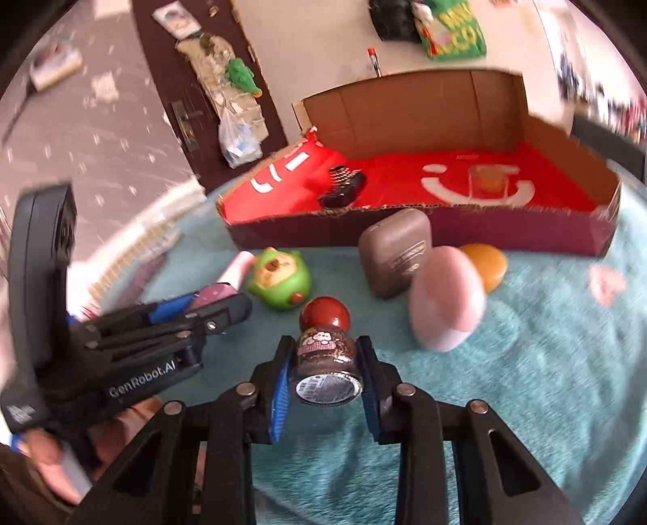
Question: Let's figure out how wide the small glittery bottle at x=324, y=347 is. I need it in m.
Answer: 0.026 m

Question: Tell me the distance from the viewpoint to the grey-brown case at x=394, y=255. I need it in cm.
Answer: 13.1 cm

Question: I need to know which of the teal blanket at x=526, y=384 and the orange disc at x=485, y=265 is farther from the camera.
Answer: the orange disc

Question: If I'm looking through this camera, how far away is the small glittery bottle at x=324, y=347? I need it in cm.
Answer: 9.8 cm

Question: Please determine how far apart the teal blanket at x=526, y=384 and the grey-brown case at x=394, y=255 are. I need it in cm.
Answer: 9.9 cm

